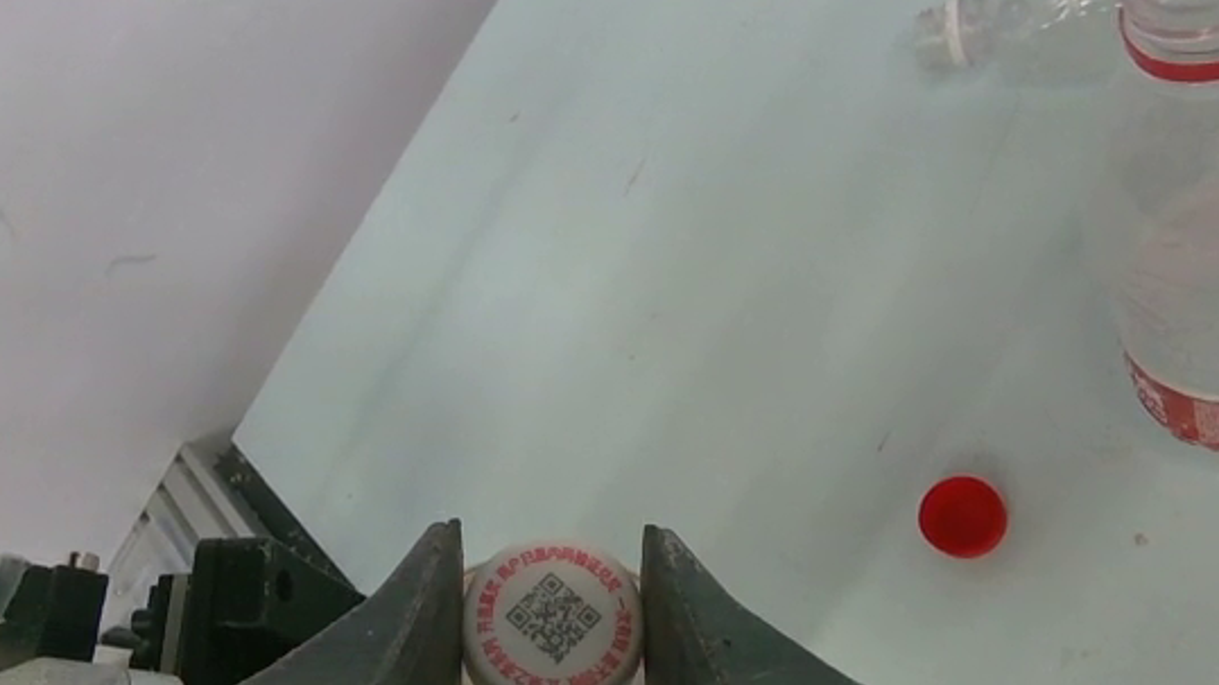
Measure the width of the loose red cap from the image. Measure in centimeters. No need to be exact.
I'd say 3 centimetres.
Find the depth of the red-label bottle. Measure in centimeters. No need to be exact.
The red-label bottle sits about 19 centimetres away.
